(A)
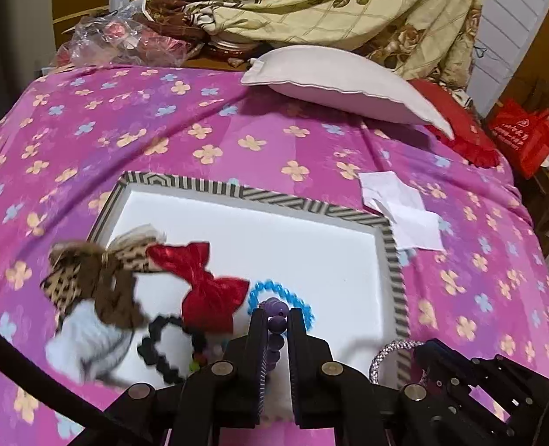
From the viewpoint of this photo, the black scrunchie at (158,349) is 8.3 inches away.
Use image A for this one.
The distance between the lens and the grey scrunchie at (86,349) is 5.8 inches.
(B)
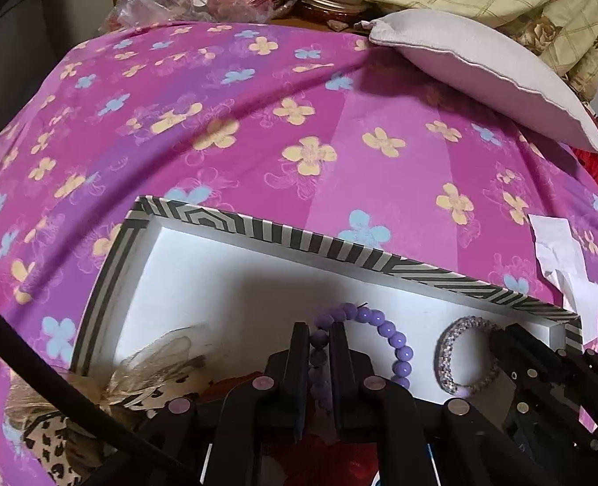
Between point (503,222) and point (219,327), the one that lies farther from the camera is point (503,222).
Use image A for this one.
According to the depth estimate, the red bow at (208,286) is 9.3 inches from the camera.
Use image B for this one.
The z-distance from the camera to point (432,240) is 7.2 inches.
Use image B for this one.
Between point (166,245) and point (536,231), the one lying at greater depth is point (536,231).
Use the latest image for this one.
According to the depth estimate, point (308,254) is 5.9 inches from the camera.
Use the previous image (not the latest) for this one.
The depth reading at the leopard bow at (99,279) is 7.8 inches.
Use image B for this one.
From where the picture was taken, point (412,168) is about 8.4 inches away.
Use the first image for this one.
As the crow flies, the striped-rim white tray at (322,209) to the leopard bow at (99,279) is 9.8 inches.
